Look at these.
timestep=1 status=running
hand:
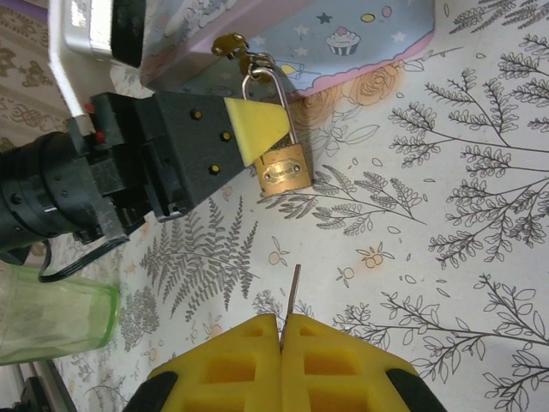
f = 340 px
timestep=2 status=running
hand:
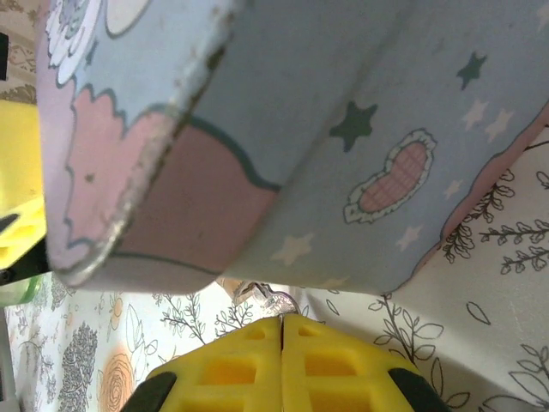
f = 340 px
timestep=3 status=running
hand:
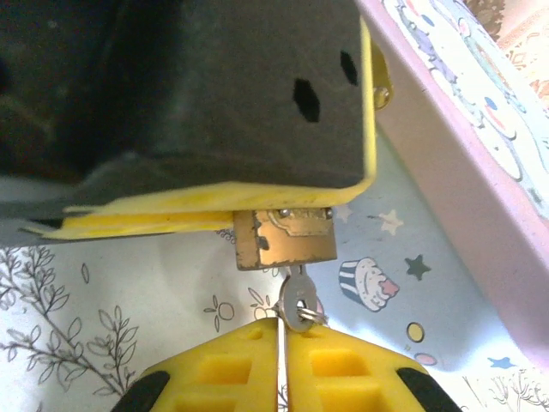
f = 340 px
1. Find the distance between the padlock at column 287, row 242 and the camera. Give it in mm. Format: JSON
{"answer_mm": 75}
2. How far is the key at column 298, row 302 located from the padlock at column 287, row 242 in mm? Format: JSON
{"answer_mm": 17}
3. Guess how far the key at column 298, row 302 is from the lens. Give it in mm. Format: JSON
{"answer_mm": 81}
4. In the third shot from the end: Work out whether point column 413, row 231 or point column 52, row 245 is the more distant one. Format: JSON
{"answer": "point column 52, row 245"}
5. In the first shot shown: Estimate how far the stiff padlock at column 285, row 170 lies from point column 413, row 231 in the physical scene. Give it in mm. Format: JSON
{"answer_mm": 74}
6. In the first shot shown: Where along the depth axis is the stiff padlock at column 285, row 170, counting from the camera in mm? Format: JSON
{"answer_mm": 186}
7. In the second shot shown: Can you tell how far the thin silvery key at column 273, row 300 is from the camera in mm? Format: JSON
{"answer_mm": 112}
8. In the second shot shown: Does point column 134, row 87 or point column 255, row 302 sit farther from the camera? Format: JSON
{"answer": "point column 255, row 302"}
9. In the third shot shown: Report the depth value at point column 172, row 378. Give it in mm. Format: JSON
{"answer_mm": 62}
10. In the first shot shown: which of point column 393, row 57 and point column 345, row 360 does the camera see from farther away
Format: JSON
{"answer": "point column 393, row 57"}
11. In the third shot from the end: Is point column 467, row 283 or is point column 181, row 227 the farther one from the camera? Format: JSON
{"answer": "point column 181, row 227"}
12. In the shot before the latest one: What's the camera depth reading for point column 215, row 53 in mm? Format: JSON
{"answer_mm": 33}
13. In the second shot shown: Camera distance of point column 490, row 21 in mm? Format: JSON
{"answer_mm": 47}
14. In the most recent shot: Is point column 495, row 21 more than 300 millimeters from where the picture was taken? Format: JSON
{"answer": true}
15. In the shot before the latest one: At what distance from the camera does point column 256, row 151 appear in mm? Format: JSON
{"answer_mm": 41}
